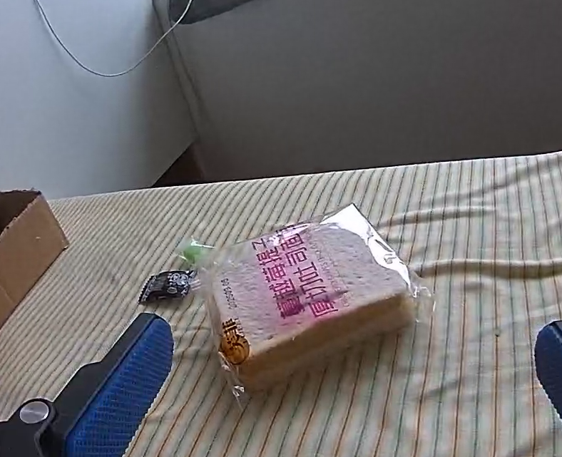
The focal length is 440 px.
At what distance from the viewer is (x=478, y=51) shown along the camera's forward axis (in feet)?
2.046

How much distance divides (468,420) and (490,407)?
0.041 feet

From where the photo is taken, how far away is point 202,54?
2.654 feet

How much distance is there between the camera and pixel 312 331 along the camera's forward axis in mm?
217

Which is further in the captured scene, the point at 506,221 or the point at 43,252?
the point at 43,252

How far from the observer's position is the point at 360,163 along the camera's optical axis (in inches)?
32.69

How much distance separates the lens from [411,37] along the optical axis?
651 mm

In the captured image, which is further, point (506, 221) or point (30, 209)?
point (30, 209)

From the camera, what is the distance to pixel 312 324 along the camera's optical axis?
21.7 cm

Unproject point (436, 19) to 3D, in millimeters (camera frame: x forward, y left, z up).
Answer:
(618, -244, 337)

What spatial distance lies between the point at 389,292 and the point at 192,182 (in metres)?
0.809

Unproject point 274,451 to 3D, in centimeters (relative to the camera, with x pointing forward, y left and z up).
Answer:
(19.5, 0.7, -10.9)

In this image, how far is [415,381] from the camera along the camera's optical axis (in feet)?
0.672

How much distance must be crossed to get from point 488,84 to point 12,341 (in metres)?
0.750

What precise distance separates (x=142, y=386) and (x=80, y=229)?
39.6 centimetres

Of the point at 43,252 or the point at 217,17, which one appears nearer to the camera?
the point at 43,252

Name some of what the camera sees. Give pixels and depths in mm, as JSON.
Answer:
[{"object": "striped cloth", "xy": [527, 259], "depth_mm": 240}, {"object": "small green candy", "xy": [193, 251], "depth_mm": 341}, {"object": "black candy packet", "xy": [166, 284], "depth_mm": 314}]

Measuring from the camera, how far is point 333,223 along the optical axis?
0.866 feet
